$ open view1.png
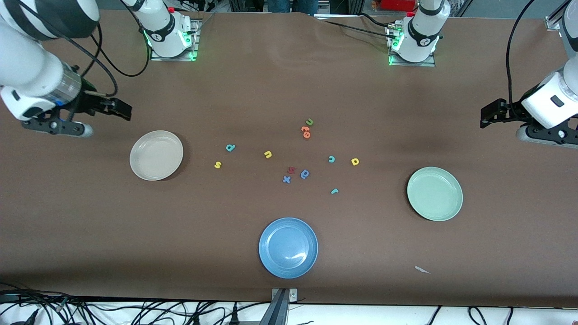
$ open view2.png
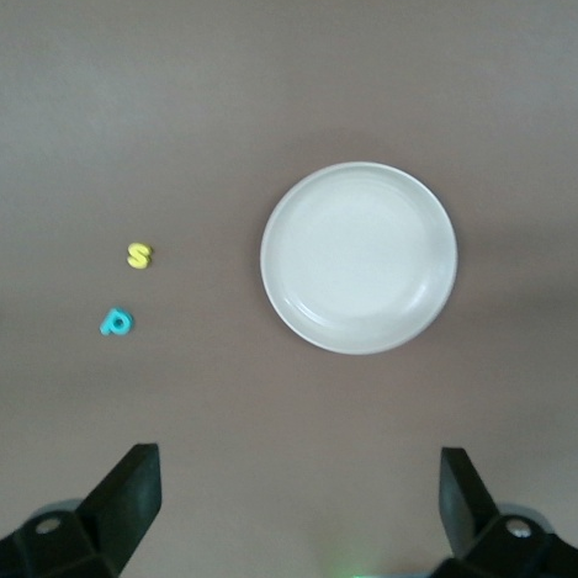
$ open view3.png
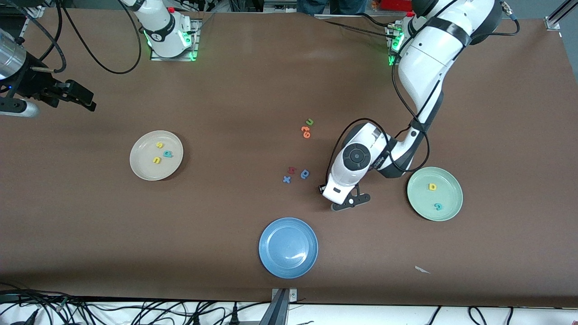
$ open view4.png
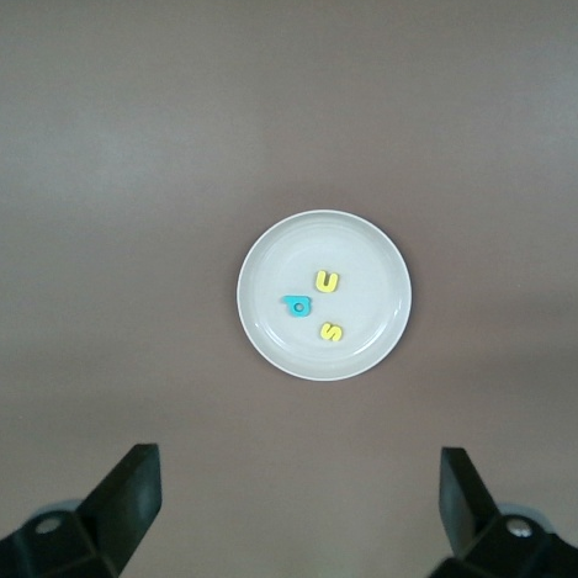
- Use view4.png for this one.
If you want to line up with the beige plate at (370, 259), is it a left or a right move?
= right
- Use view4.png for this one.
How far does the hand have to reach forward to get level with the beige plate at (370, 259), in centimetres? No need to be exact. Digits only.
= 40
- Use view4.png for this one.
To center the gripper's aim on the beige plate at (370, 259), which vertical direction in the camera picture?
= up
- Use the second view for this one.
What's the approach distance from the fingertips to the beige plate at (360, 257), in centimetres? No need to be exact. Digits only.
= 35
